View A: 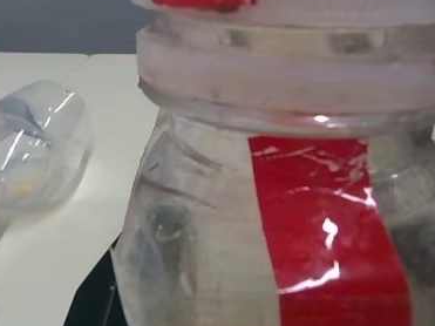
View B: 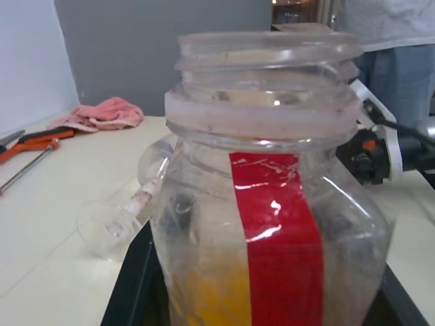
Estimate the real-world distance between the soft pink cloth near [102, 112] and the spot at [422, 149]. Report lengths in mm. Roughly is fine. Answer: Approx. 589 millimeters
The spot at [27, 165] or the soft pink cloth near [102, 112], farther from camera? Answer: The soft pink cloth near [102, 112]
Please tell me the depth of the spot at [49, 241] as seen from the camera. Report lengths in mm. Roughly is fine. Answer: Approx. 278 millimeters
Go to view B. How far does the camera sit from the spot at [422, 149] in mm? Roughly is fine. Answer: Approx. 276 millimeters
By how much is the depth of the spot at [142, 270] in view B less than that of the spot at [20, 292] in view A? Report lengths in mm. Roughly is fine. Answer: 178 millimeters
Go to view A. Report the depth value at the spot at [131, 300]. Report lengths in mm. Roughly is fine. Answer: Approx. 65 millimeters
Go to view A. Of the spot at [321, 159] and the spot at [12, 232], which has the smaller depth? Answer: The spot at [321, 159]
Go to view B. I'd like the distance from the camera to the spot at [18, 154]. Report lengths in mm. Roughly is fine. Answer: Approx. 506 millimeters
